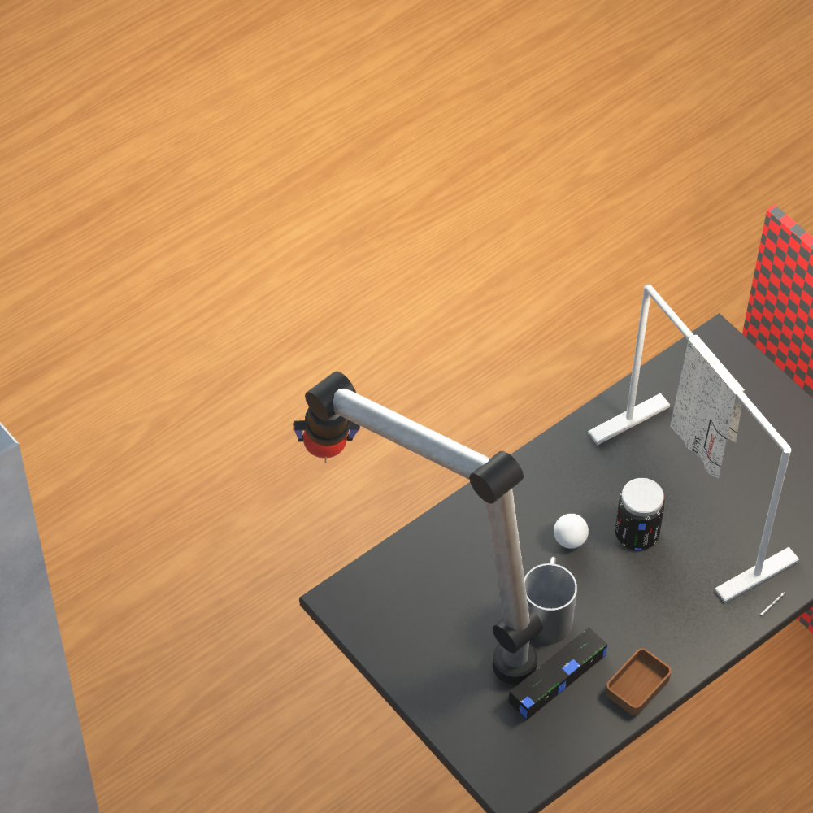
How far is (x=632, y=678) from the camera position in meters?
4.12

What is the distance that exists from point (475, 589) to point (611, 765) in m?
0.92

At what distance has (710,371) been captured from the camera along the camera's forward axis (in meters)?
4.02

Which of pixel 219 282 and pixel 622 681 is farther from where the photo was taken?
pixel 219 282

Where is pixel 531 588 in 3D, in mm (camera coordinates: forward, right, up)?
(4163, 213, -309)

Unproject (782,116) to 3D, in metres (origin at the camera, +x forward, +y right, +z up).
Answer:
(6.007, 0.924, 0.712)

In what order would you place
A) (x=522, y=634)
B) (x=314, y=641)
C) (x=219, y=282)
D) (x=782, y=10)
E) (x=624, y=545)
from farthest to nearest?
(x=782, y=10) > (x=219, y=282) > (x=314, y=641) > (x=624, y=545) > (x=522, y=634)

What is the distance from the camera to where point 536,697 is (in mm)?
4061

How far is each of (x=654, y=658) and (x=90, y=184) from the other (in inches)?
90.90

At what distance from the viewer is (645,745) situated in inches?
197.31

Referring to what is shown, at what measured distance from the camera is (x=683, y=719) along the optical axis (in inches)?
198.69

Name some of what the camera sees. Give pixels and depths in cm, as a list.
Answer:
- mug (551, 600): 420.9 cm
- box (558, 673): 408.7 cm

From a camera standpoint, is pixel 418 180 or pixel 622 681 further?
pixel 418 180

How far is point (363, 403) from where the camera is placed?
3880 millimetres

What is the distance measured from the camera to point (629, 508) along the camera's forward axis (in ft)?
13.71

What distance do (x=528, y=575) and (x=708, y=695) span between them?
110.1cm

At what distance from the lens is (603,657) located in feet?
13.61

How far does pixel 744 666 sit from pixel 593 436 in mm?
949
